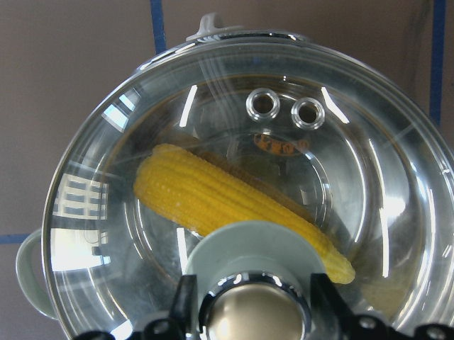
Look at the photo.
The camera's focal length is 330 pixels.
**Question:** What movement along the gripper's own three axes takes its tips to the corn located at column 186, row 189?
[a] left 0.042 meters, up 0.038 meters, forward 0.076 meters [b] right 0.042 meters, down 0.038 meters, forward 0.076 meters [c] left 0.042 meters, down 0.038 meters, forward 0.076 meters [d] right 0.042 meters, up 0.038 meters, forward 0.076 meters
**Answer:** [a] left 0.042 meters, up 0.038 meters, forward 0.076 meters

**Question:** What forward distance along the approach axis separates the fingertips from the lid located at column 291, row 104?
[a] 0.047 meters [b] 0.095 meters [c] 0.191 meters
**Answer:** [a] 0.047 meters

**Question:** Give me the in-plane correction for aiming the gripper at the lid located at column 291, row 104.
[a] right 0.026 meters, down 0.095 meters [b] left 0.026 meters, up 0.095 meters [c] left 0.026 meters, down 0.095 meters [d] right 0.026 meters, up 0.095 meters
**Answer:** [d] right 0.026 meters, up 0.095 meters

